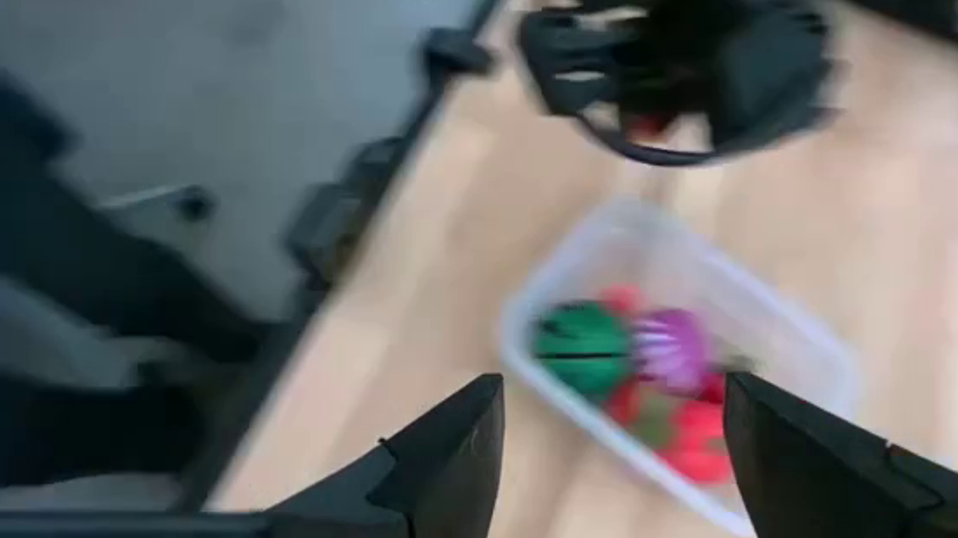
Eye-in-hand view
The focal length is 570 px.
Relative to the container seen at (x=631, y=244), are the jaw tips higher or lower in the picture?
The jaw tips are lower in the picture.

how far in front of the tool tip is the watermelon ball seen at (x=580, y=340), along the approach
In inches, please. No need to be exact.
Close to 7 inches.

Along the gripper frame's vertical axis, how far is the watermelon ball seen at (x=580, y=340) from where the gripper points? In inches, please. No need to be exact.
You'd move 3 inches down.

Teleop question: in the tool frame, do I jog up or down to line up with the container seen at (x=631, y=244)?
Move the gripper down.

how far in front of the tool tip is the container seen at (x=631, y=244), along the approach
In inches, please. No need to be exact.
Close to 9 inches.

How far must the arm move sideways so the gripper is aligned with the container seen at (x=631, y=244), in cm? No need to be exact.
Close to 3 centimeters to the right.

